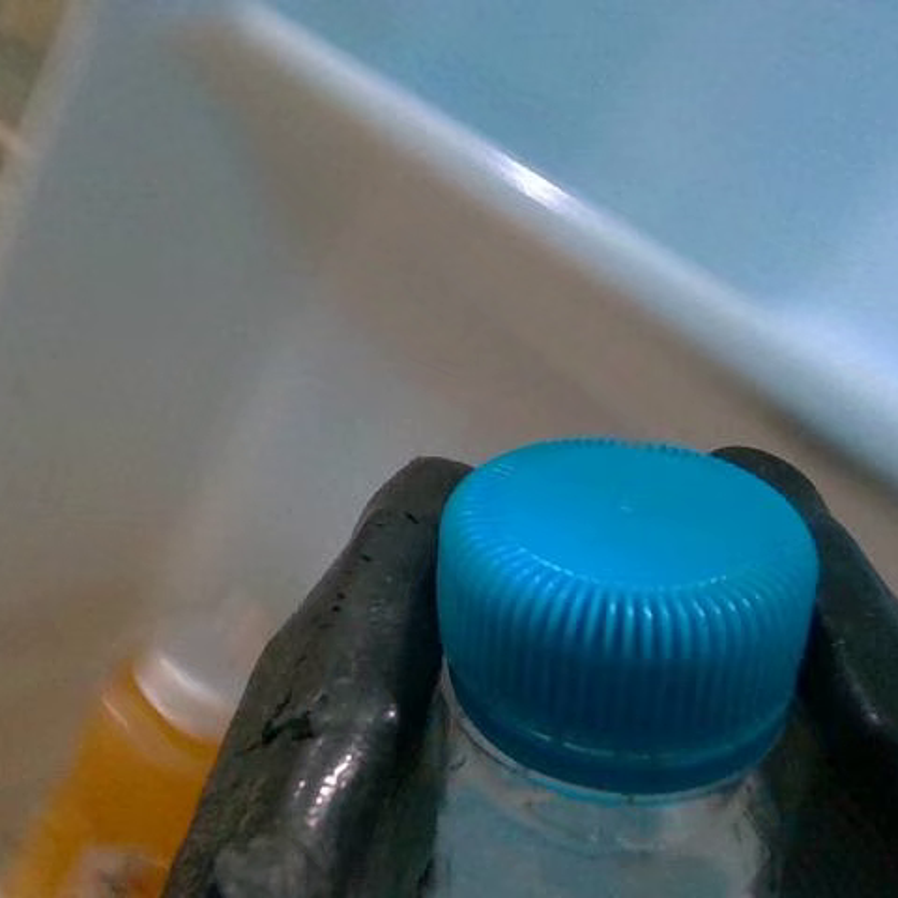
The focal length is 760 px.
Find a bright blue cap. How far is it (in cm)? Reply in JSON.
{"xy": [625, 584], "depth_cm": 5.7}
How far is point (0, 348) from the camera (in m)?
0.203
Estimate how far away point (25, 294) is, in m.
0.199
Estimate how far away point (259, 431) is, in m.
0.228
